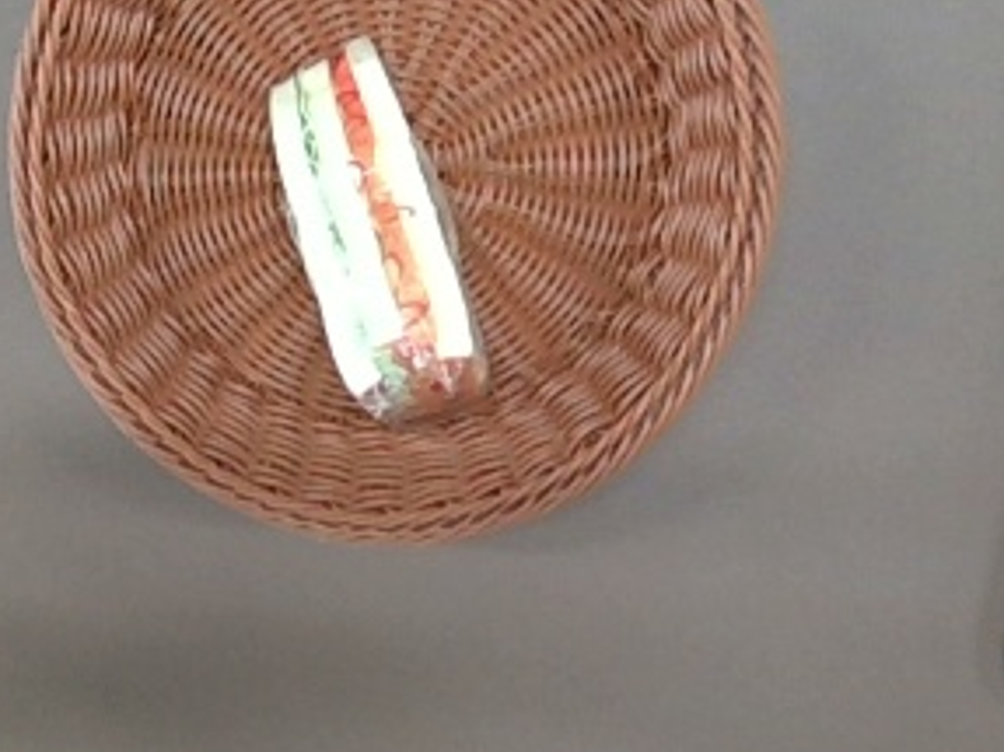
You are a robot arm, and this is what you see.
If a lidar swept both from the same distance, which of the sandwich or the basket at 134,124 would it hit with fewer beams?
The sandwich.

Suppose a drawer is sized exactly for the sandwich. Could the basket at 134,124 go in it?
No.

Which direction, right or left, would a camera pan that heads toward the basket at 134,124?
Left.

